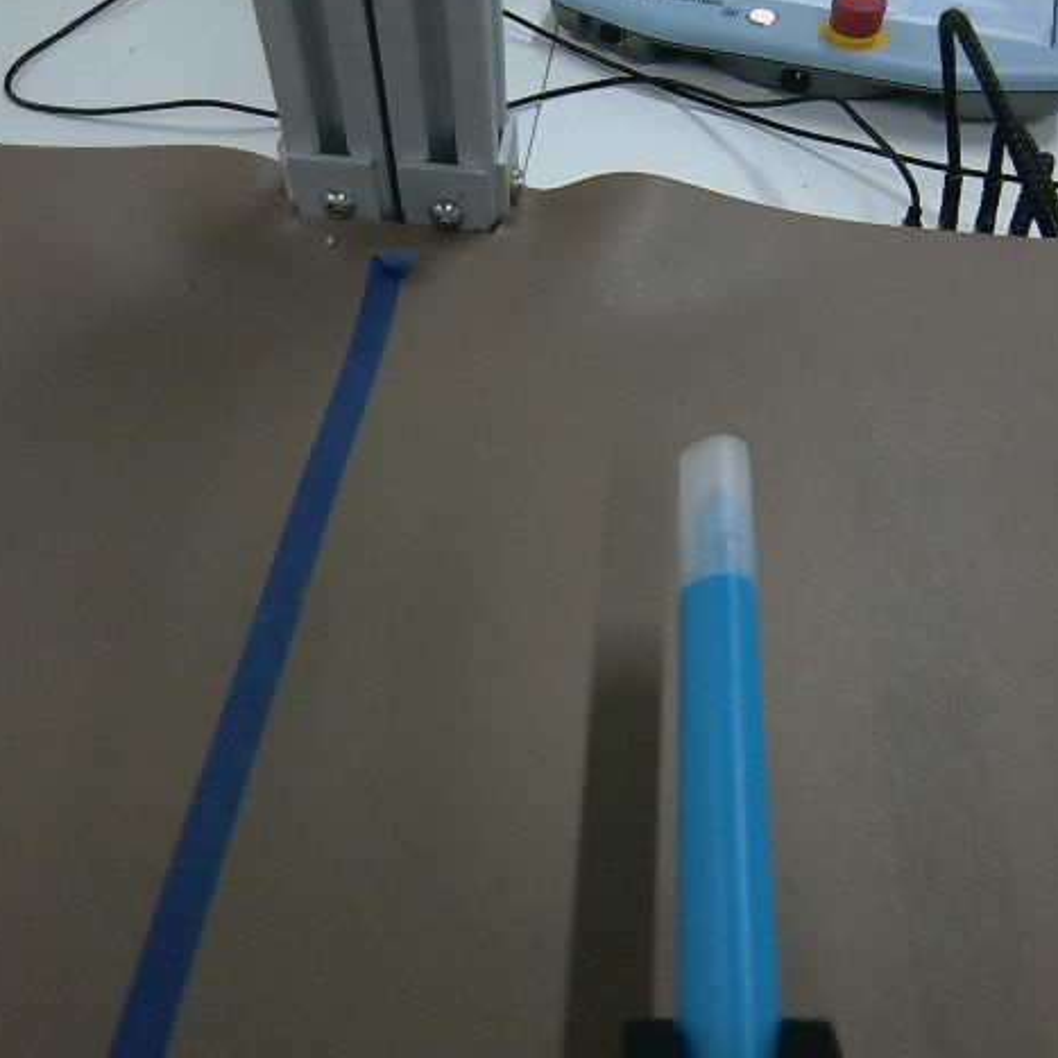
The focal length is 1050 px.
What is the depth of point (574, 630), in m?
0.25
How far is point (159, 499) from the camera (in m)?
0.26
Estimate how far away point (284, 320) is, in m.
0.30
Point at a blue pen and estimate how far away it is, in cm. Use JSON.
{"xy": [730, 1013], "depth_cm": 15.8}
